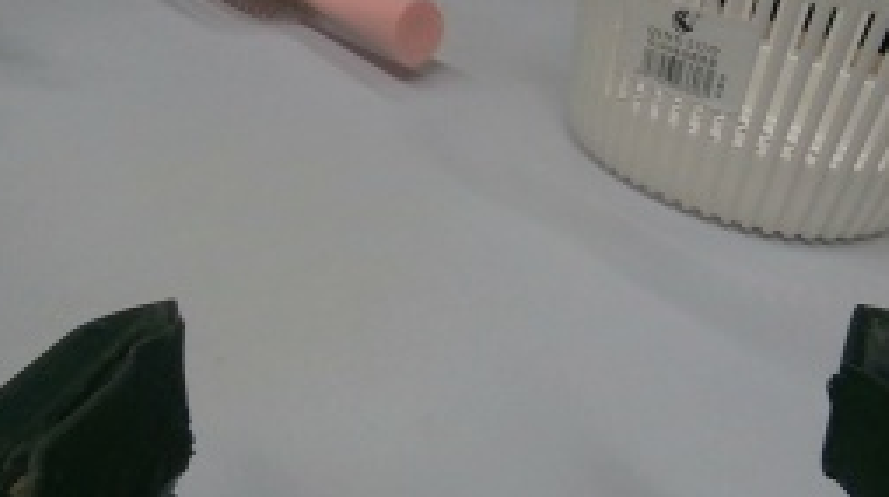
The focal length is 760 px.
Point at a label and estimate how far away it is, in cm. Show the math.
Pixel: (691, 47)
Edges: (628, 32), (751, 71)
Apparent span = √((751 − 628)² + (71 − 32)²) = 129 px
Real span ≈ 4.5 cm
Distance from the camera = focal length × real span ÷ apparent span = 760 × 4.5 ÷ 129 = 26.5 cm
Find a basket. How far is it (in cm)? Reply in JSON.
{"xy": [813, 12], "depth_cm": 22.1}
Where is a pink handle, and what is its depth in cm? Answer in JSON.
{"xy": [390, 22], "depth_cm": 35.0}
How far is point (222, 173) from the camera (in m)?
0.297
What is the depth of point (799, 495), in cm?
18.4
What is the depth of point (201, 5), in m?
0.448
